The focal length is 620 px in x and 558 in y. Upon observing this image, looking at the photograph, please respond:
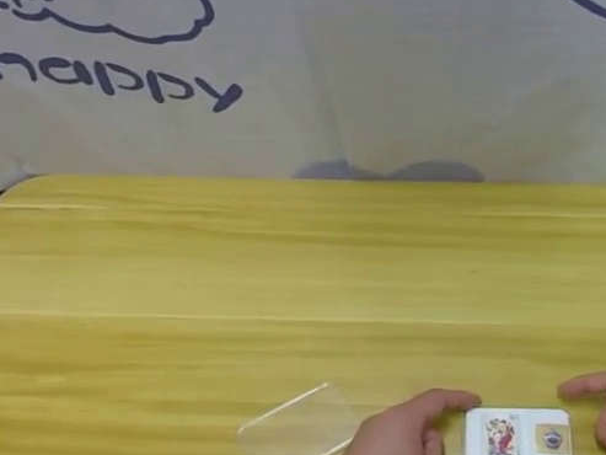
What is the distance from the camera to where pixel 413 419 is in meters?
0.400

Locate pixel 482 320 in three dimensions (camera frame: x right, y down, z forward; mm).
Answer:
(151, 88, 505)

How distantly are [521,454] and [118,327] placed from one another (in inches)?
13.87

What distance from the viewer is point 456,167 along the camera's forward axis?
1.984ft

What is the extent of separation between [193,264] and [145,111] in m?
0.158

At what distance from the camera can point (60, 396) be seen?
20.98 inches

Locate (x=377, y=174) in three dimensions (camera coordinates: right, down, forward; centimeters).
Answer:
(7.6, -5.9, 62.9)

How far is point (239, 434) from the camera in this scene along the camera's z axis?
0.479m

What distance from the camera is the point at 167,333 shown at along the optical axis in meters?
0.554

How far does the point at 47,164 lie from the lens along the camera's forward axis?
70.6cm

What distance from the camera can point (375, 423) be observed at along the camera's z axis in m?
0.401

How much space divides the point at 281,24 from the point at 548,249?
0.310 metres

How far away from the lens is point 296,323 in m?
0.537

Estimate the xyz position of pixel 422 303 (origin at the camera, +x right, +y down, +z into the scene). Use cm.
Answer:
(10.3, 7.3, 52.7)

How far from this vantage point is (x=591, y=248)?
0.534 m
